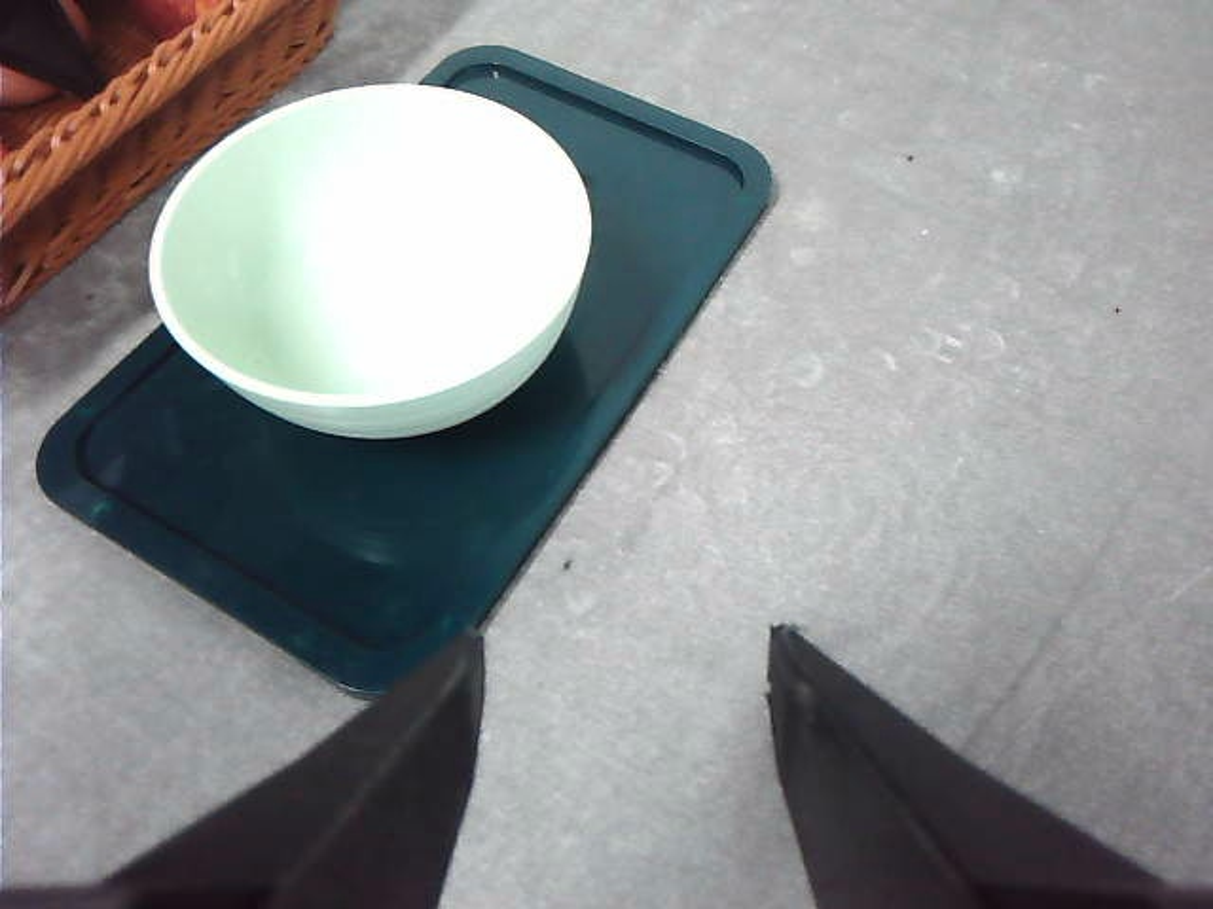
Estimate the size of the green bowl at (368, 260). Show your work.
Real size ≈ 12.8 cm
Edge pixels: (150, 261), (584, 261)
Size in pixels = 584 - 150 = 434 px
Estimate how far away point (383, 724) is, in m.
0.10
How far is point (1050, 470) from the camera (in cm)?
30.1
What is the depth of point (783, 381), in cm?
31.7
